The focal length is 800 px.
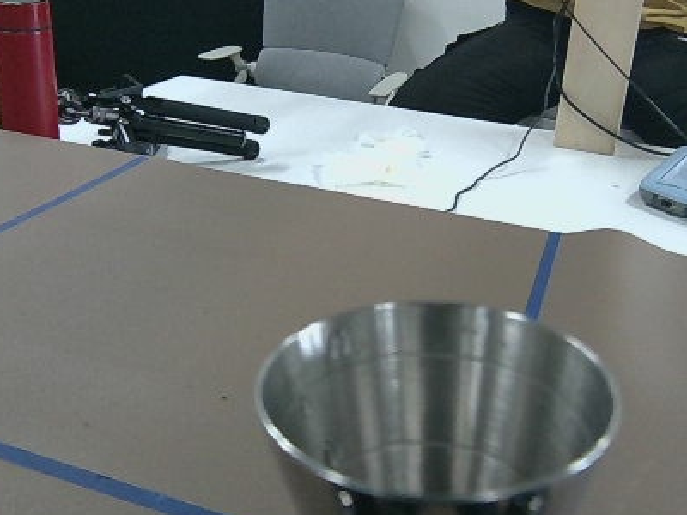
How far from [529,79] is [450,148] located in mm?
329

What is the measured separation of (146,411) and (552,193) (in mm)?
746

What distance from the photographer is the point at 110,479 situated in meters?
0.383

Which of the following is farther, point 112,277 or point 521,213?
point 521,213

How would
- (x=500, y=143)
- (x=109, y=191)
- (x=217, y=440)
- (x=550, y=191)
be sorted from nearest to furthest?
(x=217, y=440), (x=109, y=191), (x=550, y=191), (x=500, y=143)

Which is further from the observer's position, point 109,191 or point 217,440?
point 109,191

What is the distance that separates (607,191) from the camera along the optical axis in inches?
42.02

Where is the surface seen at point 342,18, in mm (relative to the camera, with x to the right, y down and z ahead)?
(-3, -703, 2309)

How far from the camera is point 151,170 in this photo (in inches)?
29.75

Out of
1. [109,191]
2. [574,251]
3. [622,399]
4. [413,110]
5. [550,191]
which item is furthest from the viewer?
[413,110]

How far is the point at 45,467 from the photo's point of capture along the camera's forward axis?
38.8 cm

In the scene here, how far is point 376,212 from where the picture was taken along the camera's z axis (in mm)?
694

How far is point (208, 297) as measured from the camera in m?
0.542

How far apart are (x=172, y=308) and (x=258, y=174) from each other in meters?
0.548

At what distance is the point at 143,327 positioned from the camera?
1.653 feet

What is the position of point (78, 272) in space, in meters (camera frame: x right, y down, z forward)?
(-0.185, 0.010, 0.564)

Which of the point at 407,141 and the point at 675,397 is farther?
the point at 407,141

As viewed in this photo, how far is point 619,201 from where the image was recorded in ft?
3.399

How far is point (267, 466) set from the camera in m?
0.397

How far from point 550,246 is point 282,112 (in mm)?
769

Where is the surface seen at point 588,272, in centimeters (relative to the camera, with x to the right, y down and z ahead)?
(18.6, 1.1, 60.6)

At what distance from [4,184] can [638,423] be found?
0.551 m

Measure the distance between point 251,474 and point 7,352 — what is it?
178 millimetres
